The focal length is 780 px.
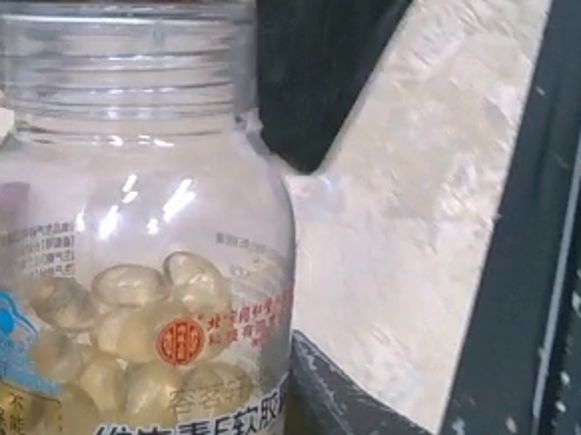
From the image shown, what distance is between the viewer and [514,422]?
0.32 metres

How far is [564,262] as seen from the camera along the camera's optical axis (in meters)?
0.38

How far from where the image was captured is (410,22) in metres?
0.46

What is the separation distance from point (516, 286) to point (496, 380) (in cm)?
5.3

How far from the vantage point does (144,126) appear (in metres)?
0.10

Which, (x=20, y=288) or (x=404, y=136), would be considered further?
(x=404, y=136)

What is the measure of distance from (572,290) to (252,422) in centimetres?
28.8

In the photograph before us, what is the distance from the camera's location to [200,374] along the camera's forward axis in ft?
0.33

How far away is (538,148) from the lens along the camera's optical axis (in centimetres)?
42.9

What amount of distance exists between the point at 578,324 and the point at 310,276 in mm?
119

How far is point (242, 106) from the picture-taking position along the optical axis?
10.3 centimetres

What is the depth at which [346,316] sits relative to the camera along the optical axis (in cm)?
32.5

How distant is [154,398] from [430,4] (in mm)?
422

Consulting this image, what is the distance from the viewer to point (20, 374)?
3.91 inches

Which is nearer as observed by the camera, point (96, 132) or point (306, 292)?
point (96, 132)

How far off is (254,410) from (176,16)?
0.05 meters

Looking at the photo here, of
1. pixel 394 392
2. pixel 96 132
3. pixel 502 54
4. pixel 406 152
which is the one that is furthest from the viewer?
pixel 502 54

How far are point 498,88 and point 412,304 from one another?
165mm

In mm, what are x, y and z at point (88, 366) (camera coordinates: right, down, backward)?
(-26, 19, -97)

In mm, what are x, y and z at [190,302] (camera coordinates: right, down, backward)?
(-13, 11, -98)

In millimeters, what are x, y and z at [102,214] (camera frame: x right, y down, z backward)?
(-24, 0, -95)

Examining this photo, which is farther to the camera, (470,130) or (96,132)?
(470,130)

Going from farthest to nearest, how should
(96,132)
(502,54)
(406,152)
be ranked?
(502,54)
(406,152)
(96,132)
